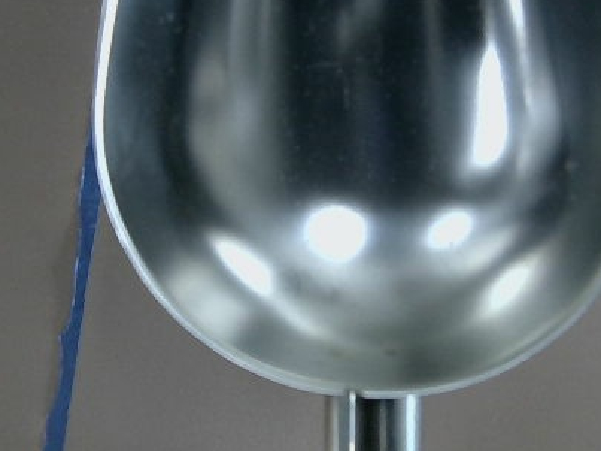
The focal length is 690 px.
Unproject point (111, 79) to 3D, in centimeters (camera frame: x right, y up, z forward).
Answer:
(-3.8, 2.9, 13.9)

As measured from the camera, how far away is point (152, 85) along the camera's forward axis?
0.14m

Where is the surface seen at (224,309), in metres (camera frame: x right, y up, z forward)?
(-0.015, -0.016, 0.133)

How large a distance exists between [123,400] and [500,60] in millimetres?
257

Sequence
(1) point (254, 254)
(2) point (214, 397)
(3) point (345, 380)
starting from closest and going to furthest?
(3) point (345, 380), (1) point (254, 254), (2) point (214, 397)

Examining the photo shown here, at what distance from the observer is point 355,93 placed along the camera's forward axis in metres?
0.15

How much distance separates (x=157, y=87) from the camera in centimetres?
14.4

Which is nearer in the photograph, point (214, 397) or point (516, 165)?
point (516, 165)

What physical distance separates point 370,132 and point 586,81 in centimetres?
4.8

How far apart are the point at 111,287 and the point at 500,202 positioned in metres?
0.22

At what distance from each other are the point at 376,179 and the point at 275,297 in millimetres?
34

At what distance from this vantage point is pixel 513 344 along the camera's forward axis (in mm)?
135

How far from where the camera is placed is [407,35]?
0.498ft

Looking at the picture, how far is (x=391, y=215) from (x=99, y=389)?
235mm

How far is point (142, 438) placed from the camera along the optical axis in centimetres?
34.1

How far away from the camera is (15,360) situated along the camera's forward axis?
33.0cm

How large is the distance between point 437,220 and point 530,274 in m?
0.02

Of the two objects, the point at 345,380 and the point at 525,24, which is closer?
the point at 345,380

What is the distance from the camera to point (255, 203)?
5.72 inches

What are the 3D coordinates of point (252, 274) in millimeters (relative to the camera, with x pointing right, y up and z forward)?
(-10, -10, 140)

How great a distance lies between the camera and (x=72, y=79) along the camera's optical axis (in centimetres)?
30.2

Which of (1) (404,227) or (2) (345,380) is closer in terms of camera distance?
(2) (345,380)

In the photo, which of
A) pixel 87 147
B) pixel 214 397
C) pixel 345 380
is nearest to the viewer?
pixel 345 380
